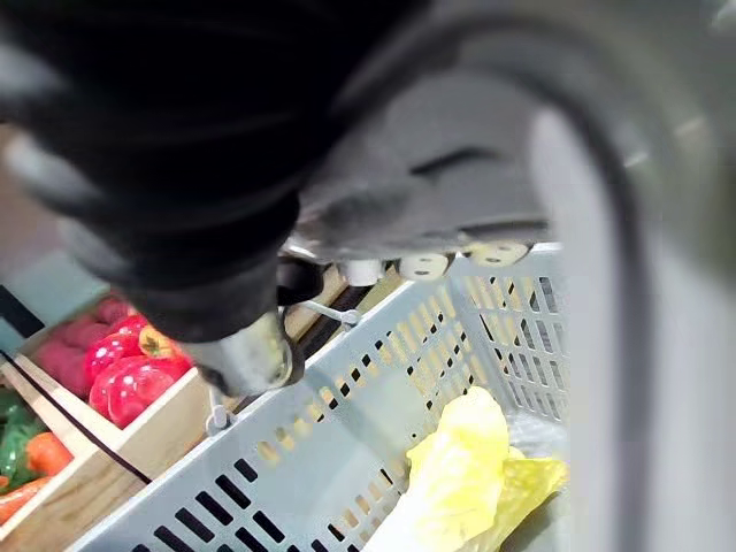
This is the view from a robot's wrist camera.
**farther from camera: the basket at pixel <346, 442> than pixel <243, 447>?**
Yes

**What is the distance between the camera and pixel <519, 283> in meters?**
0.256

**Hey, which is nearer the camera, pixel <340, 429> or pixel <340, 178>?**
pixel <340, 178>

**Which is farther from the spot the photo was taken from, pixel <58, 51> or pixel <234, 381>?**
pixel <234, 381>

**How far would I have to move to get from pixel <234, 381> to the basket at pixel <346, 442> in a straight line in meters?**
0.176

